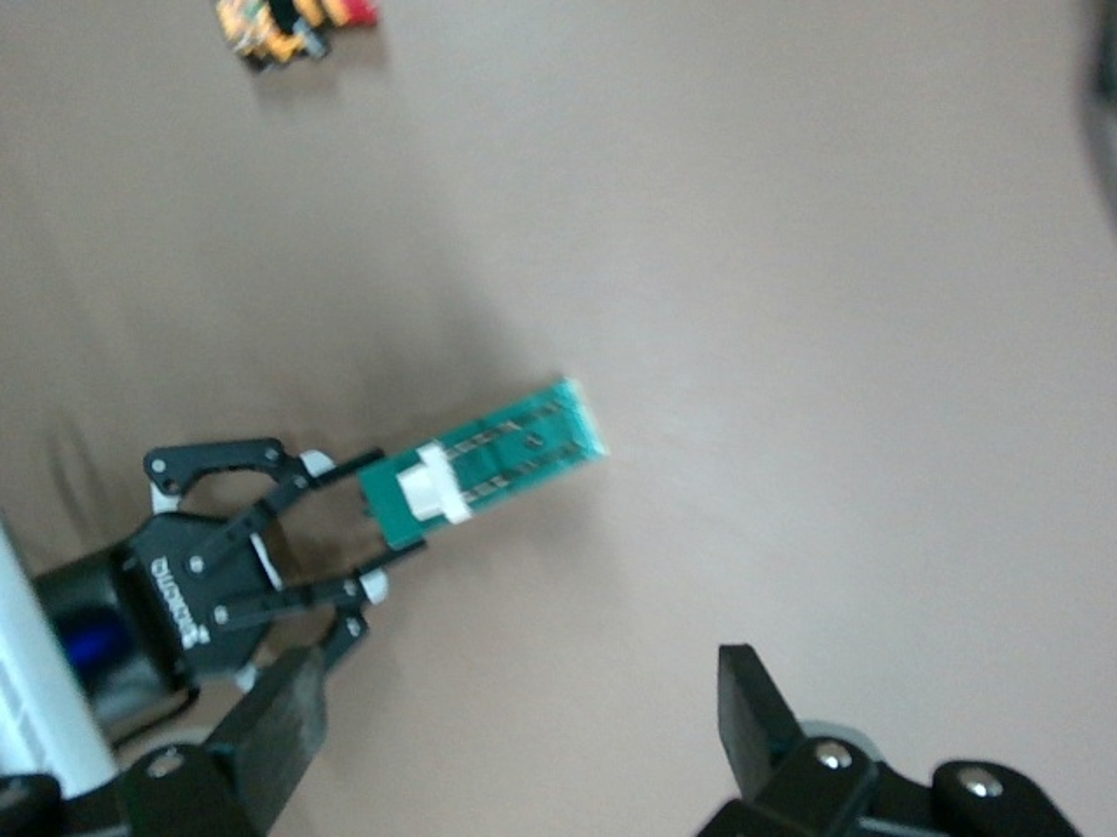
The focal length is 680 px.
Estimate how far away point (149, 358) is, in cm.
36.9
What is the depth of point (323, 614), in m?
0.373
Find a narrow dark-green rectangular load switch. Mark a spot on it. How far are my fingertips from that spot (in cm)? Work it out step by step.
Where the fingertips would meet: pixel (518, 666), depth ≈ 16.4 cm
Narrow dark-green rectangular load switch: pixel (431, 487), depth ≈ 33.7 cm
Forward = object depth − fingertip depth = 33.7 − 16.4 = 17.3 cm
Right of the fingertips ≈ -5.4 cm
Down from the fingertips ≈ -2.7 cm
Straight-line distance = √(forward² + right² + down²) = √(17.3² + (-5.4)² + (-2.7)²) = 18.3 cm
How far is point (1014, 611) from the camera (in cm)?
37.1
